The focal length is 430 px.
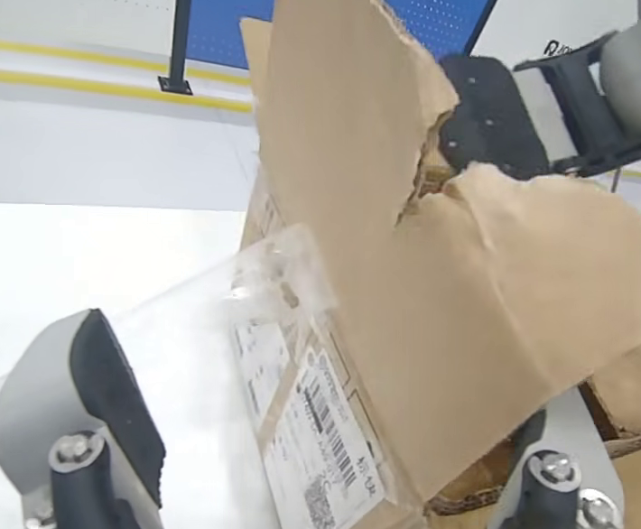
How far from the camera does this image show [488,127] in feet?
0.507

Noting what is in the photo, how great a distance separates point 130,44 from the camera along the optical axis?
6.250ft

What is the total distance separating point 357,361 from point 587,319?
94 mm

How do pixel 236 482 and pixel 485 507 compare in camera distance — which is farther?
pixel 236 482

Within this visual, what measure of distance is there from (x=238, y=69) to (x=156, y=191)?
958mm

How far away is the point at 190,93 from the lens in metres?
2.066

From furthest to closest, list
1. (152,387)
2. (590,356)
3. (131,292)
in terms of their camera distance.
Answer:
(131,292) > (152,387) > (590,356)

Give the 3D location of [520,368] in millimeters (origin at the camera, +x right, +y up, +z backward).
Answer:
(50, -26, -105)

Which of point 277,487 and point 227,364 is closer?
point 277,487

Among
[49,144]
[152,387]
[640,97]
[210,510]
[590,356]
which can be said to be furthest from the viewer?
[49,144]

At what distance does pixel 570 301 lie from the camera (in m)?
0.106

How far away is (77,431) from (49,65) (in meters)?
2.160

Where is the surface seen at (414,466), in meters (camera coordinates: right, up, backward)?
(0.034, -0.071, -0.144)

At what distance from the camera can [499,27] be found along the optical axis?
94.80 inches

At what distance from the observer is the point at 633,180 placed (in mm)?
3416

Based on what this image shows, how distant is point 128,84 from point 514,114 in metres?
2.094

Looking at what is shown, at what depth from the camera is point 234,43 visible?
2.064 m

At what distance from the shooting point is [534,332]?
10.5 cm

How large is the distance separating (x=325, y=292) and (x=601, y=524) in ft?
0.468

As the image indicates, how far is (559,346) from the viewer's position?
102 millimetres

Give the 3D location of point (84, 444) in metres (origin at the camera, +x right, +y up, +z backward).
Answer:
(-0.042, -0.032, -0.072)

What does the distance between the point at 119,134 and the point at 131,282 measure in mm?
1479

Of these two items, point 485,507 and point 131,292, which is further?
point 131,292
